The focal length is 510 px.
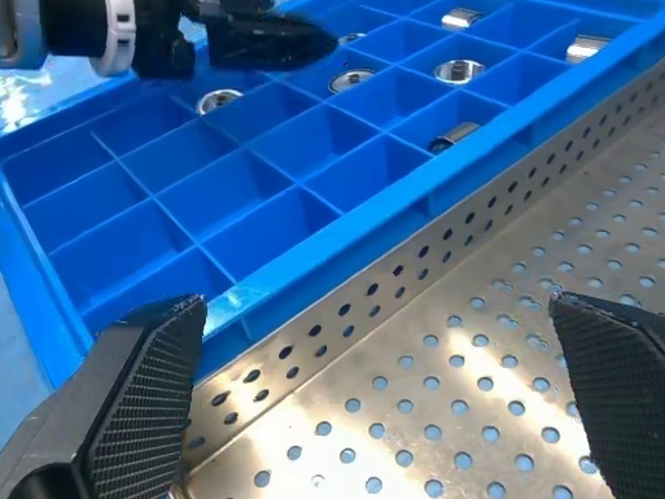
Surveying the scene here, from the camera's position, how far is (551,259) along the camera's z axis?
0.257 m

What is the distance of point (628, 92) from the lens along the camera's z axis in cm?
29.1

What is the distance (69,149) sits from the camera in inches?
12.24

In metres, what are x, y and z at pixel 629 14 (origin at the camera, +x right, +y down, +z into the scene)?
(0.188, -0.149, 0.328)

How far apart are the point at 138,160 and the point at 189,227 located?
53 millimetres

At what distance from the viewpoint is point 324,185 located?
0.867 ft

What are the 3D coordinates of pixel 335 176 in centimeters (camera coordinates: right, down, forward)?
(0.1, -3.7, 26.6)

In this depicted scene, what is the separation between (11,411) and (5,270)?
68mm

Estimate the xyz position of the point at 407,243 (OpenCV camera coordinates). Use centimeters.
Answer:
(3.2, -0.3, 22.2)

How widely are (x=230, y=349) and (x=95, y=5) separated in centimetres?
16.2

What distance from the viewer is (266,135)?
0.939 ft

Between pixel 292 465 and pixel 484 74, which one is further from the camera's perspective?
pixel 484 74

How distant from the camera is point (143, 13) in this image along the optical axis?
0.764ft

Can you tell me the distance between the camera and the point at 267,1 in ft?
0.854

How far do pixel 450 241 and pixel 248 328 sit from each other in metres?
0.108

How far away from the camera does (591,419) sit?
0.089 m

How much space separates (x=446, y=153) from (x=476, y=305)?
0.238 ft

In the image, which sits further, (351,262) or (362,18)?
(362,18)

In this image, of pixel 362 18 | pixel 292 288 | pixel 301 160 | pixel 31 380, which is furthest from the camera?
pixel 362 18

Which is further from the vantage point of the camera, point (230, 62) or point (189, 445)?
point (230, 62)

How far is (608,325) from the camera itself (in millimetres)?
84

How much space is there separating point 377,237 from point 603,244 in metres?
0.126

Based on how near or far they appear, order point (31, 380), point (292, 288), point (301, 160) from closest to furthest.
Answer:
1. point (292, 288)
2. point (31, 380)
3. point (301, 160)
